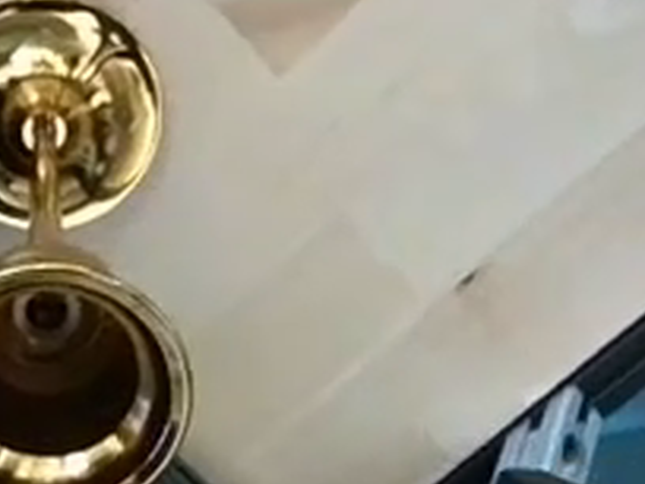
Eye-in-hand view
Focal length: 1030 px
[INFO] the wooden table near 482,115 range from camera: 32.6 centimeters.
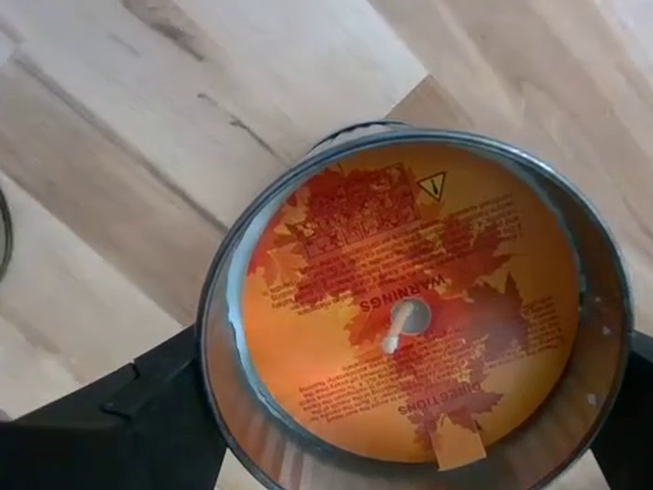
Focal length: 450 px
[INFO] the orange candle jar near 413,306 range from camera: 8.7 centimeters.
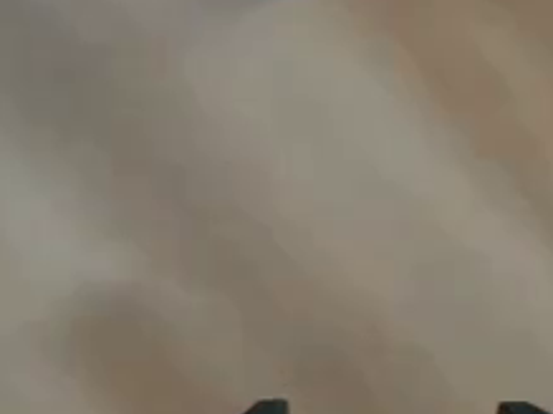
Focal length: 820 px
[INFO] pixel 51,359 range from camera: 23.8 centimeters.
